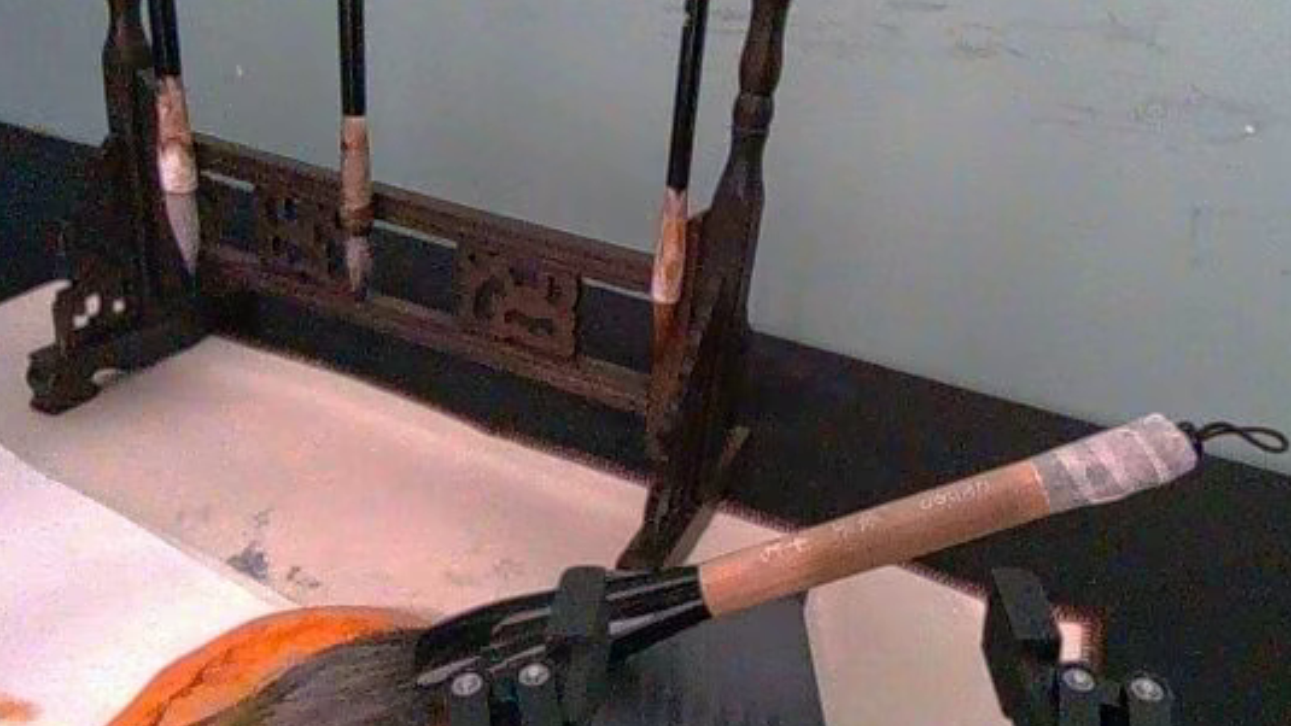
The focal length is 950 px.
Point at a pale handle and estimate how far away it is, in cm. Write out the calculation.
Location: (1116, 464)
Edges: (706, 597), (1188, 439)
Size in pixels = sqrt((1188 - 706)^2 + (597 - 439)^2) = 507 px
True size ≈ 11.3 cm
Depth = focal length * true size / size in pixels = 950 * 11.3 / 507 = 21.2 cm
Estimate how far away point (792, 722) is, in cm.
22.8
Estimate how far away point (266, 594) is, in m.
0.30
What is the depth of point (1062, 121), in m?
0.42
